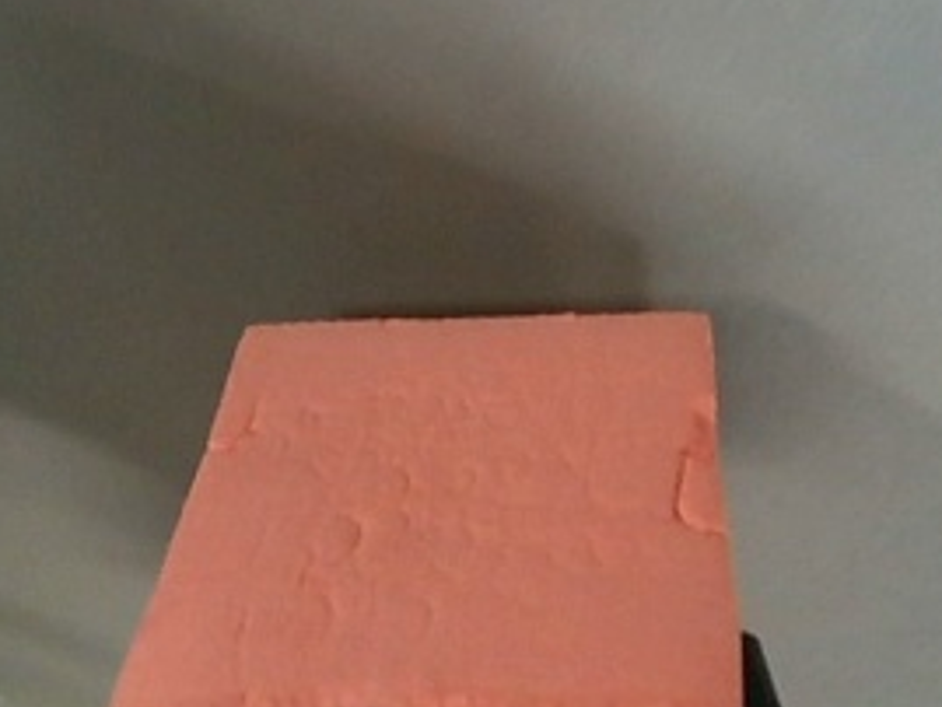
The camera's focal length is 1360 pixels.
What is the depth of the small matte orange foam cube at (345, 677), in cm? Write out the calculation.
Physical size ≈ 5.8 cm
Opposite edges: (120, 677), (740, 677)
Apparent size = 740 − 120 = 620 px
Depth = focal length × physical size / apparent size = 1360 × 5.8 / 620 = 12.7 cm
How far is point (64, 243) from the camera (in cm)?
18.4
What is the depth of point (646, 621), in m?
0.132
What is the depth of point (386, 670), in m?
0.129
